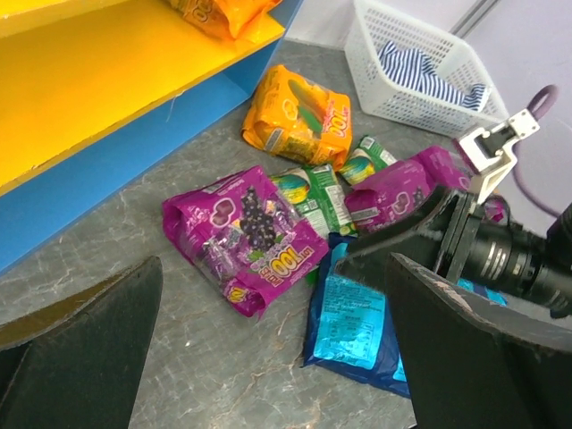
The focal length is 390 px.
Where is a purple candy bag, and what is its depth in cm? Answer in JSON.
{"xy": [235, 228], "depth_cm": 43.7}
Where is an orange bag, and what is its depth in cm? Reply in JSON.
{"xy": [298, 120], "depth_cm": 57.2}
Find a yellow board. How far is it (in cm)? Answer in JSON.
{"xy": [9, 103], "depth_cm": 30.5}
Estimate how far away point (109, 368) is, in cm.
10.2
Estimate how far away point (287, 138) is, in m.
0.56
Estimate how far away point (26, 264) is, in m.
0.38
